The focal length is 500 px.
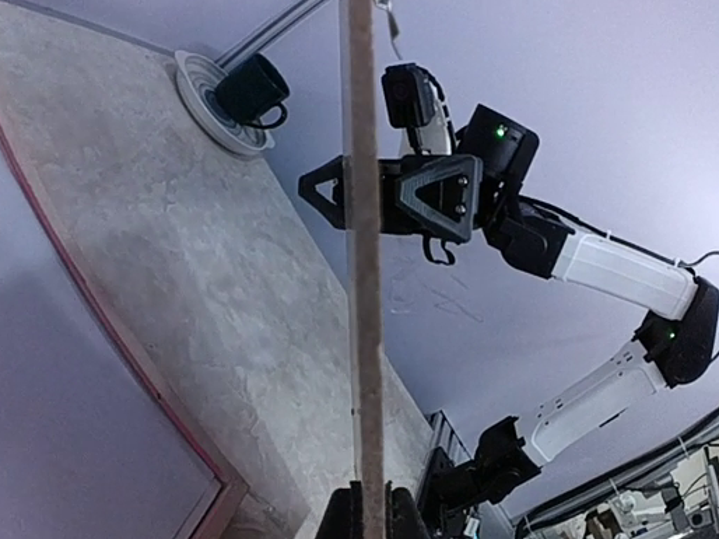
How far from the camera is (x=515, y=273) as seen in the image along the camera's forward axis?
30.90 inches

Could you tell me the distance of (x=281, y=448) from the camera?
0.424 meters

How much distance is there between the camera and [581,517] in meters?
0.901

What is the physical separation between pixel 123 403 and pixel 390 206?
23.2 cm

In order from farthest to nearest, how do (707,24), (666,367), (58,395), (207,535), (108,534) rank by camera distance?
(707,24) → (666,367) → (207,535) → (58,395) → (108,534)

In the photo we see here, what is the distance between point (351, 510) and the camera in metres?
0.081

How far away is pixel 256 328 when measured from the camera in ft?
1.648

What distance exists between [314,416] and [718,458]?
0.721 metres

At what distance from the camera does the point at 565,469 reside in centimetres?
80.1

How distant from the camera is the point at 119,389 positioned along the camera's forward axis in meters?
0.302

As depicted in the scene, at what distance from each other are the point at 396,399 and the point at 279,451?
1.063 feet

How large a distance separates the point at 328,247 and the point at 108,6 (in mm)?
492

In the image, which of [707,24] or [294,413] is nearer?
[294,413]

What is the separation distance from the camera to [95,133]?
0.417 meters

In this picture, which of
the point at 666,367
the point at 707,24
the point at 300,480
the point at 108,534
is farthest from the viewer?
the point at 707,24

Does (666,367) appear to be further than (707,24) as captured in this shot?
No

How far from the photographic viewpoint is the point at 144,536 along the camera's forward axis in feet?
0.830

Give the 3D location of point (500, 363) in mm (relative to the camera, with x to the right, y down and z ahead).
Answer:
(240, 160, 812)

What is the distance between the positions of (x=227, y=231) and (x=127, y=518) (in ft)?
1.180

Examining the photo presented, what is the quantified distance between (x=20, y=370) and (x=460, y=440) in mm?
762

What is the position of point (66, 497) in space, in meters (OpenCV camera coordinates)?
(-0.164, 0.128, 0.223)

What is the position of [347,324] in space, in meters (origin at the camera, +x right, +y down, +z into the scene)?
(-0.017, 0.078, 0.708)
